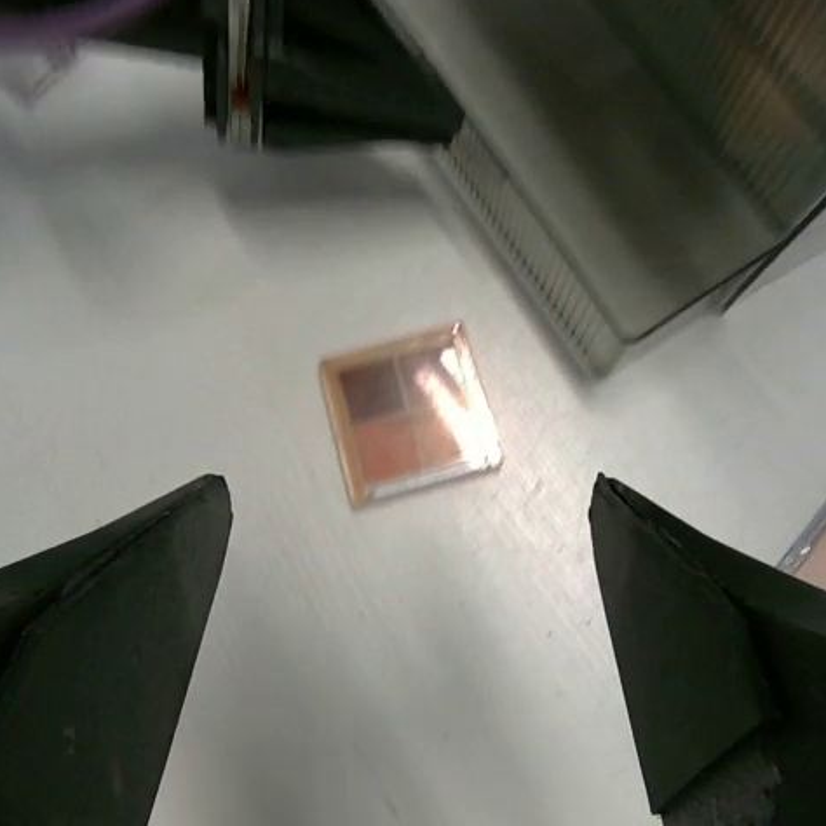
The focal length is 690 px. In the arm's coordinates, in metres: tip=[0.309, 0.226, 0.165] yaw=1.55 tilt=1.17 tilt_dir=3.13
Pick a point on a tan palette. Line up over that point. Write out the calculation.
Tan palette: pixel (412, 420)
Where the gripper would land: (425, 555)
Error right in the picture: about -0.007 m
Error up in the picture: about 0.058 m
Picture right, in the arm's axes = (cos(yaw), sin(yaw)) = (cos(1.55), sin(1.55)) = (0.021, 1.000)
Picture up, in the arm's axes = (-sin(yaw), cos(yaw)) = (-1.000, 0.021)
Move = error right * picture right + error up * picture up = -0.007 * (0.021, 1.000) + 0.058 * (-1.000, 0.021) = (-0.058, -0.006) m
Goal = tip + move = (0.309, 0.226) + (-0.058, -0.006) = (0.251, 0.220) m
Distance to move = sqrt((-0.058)^2 + (-0.006)^2) = 0.058 m
Lined up already (within 0.02 m)? 0.058 >= 0.02, so no
